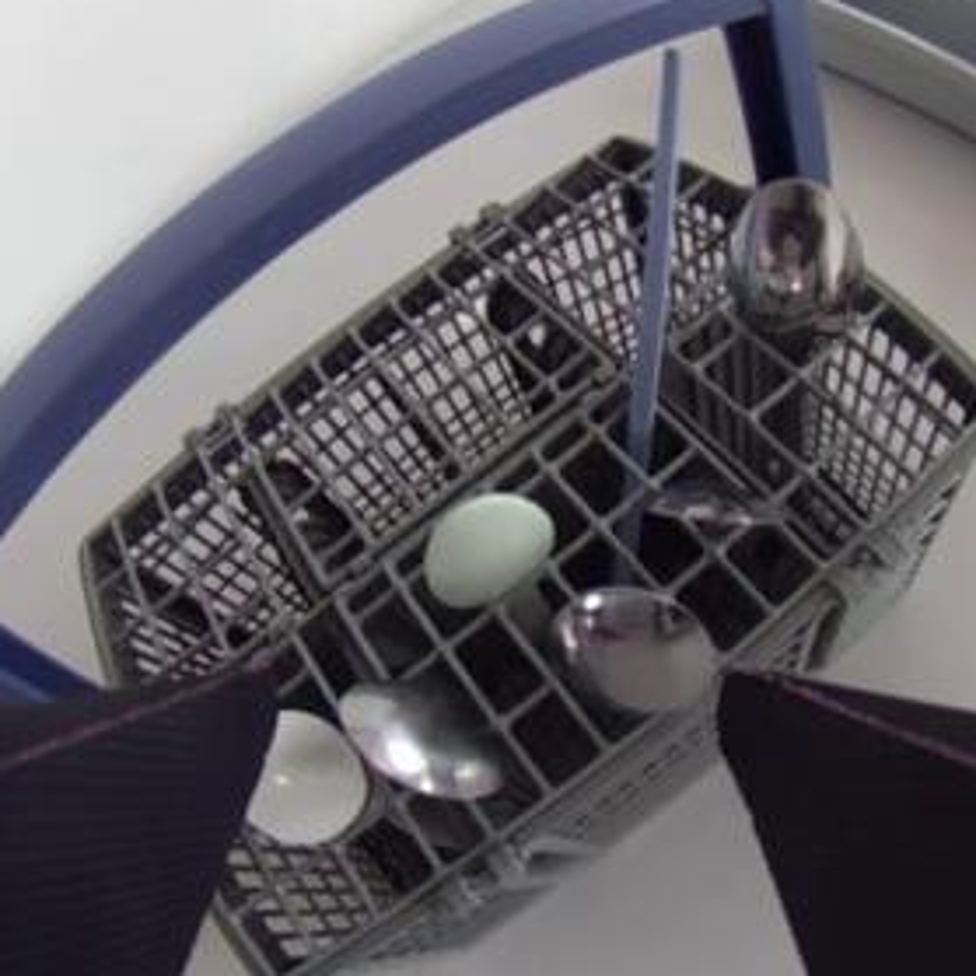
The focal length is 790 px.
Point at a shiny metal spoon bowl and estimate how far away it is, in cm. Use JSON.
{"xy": [638, 652], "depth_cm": 13.8}
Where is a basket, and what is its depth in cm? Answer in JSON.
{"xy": [435, 355], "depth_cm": 21.7}
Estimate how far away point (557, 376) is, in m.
0.198
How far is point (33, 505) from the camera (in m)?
0.414
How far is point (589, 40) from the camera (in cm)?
10.8
